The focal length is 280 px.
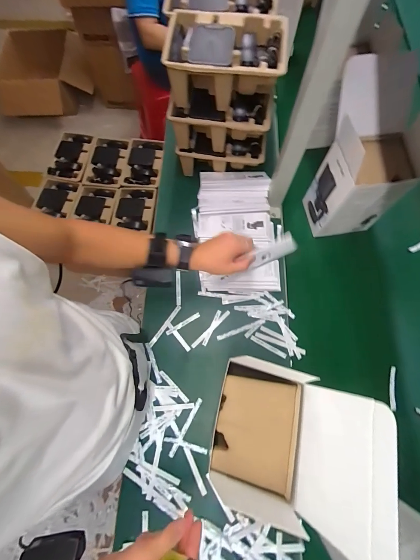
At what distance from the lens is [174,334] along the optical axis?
2.154 ft

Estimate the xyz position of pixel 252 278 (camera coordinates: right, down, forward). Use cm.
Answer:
(10.4, -0.6, 66.9)

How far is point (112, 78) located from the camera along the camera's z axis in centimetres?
157.0

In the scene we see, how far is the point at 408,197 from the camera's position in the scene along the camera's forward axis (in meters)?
0.815

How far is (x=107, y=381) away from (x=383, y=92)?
686 millimetres

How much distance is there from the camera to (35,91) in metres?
1.584

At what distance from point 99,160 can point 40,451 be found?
1027mm

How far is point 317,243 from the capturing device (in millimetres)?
930

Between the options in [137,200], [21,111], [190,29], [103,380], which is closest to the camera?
[103,380]

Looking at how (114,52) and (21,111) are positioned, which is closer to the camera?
(114,52)

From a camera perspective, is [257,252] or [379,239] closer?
[257,252]

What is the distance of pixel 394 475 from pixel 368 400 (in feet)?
0.211

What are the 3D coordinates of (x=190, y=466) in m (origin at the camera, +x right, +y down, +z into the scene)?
(-0.038, 0.373, 0.586)

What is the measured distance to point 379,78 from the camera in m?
0.475

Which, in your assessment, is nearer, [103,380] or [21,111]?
[103,380]

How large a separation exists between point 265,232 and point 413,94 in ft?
1.271

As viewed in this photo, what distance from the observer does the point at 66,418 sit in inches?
12.91

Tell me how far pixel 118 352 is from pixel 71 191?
82.7cm

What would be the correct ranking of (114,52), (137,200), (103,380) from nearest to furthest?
(103,380) < (137,200) < (114,52)

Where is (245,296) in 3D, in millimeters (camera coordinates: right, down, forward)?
(86, 38, 677)

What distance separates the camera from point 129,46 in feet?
4.487

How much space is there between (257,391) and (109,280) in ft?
3.928

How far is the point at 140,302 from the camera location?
1.433m
